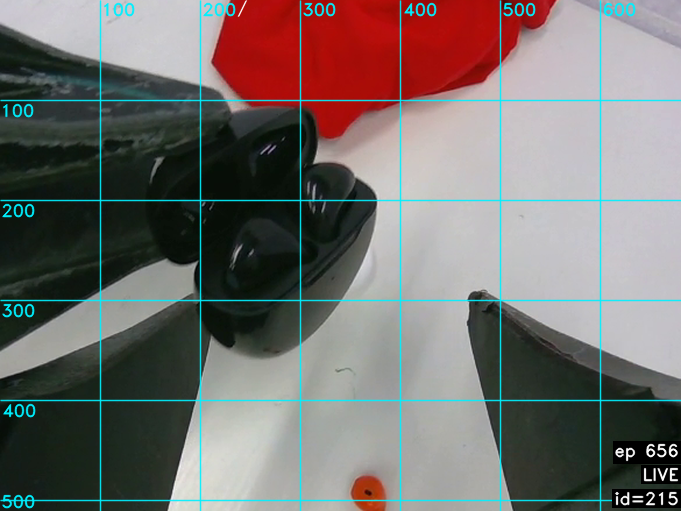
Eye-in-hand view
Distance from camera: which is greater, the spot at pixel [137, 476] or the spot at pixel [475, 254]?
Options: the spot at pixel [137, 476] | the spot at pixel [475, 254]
the spot at pixel [475, 254]
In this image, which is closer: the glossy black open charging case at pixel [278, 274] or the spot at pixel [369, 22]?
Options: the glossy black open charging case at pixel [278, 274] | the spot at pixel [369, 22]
the glossy black open charging case at pixel [278, 274]
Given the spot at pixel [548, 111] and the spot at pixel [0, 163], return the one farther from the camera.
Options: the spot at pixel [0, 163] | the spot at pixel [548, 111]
the spot at pixel [548, 111]
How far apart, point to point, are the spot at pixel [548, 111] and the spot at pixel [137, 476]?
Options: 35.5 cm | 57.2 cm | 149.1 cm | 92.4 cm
35.5 cm
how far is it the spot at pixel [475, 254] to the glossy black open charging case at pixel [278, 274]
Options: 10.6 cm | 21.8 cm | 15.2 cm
21.8 cm
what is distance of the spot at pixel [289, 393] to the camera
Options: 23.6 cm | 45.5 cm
23.6 cm
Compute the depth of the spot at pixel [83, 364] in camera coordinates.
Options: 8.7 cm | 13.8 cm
8.7 cm
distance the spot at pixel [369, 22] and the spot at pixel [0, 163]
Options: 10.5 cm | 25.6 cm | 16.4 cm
25.6 cm
